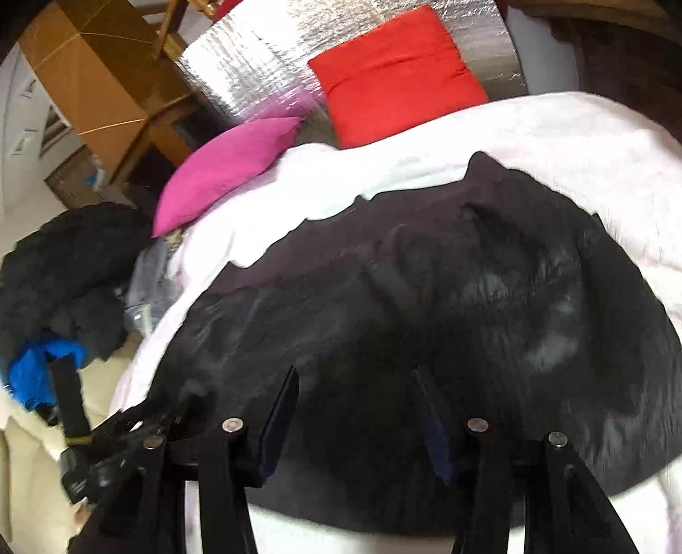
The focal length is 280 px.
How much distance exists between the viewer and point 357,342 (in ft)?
0.559

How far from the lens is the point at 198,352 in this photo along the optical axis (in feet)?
0.951

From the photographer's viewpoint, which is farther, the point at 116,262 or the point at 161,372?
the point at 116,262

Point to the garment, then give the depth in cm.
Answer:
(439,303), 15.8 cm

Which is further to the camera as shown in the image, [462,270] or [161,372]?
[161,372]

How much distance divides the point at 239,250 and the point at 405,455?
0.557m

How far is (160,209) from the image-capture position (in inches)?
25.06

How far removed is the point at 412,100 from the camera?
0.569 m

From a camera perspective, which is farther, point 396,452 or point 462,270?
point 462,270

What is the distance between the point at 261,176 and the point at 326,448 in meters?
0.593

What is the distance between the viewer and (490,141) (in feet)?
1.138

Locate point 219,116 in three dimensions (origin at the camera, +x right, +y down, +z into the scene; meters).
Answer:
(-0.465, -0.617, 0.881)

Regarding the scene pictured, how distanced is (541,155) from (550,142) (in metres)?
0.043

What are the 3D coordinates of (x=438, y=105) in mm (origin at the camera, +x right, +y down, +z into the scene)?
(223, -406, 548)

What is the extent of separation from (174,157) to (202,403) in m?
0.920

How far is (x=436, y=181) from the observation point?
1.101 ft

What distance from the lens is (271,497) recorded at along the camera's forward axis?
5.17 inches

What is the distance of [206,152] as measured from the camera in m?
0.608
